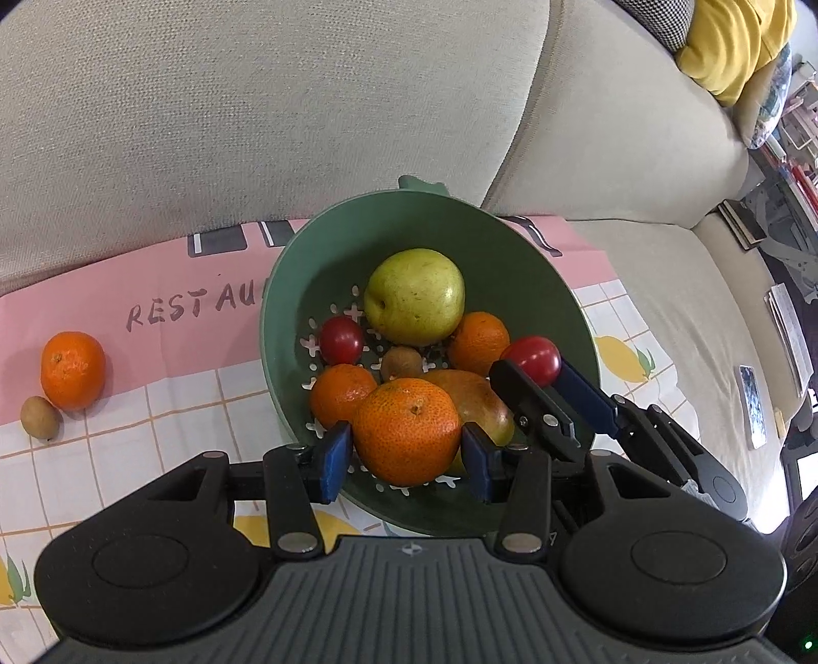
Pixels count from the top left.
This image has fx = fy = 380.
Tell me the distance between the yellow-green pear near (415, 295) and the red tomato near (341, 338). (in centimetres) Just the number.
5.1
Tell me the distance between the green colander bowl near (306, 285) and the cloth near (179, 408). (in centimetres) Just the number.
10.6
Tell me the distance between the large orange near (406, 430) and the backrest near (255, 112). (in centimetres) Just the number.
22.6
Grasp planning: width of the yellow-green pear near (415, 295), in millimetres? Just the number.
64
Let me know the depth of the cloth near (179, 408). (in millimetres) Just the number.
191
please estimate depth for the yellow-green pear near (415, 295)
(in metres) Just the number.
0.221
